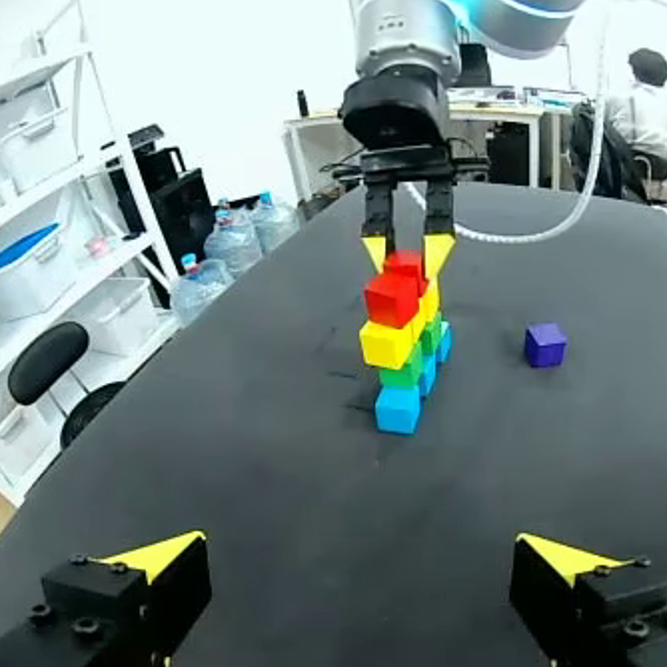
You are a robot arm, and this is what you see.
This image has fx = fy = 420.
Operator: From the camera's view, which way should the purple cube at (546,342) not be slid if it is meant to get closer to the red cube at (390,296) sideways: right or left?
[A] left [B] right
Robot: [B]
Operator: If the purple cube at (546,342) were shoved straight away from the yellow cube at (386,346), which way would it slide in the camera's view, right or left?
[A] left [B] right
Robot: [B]
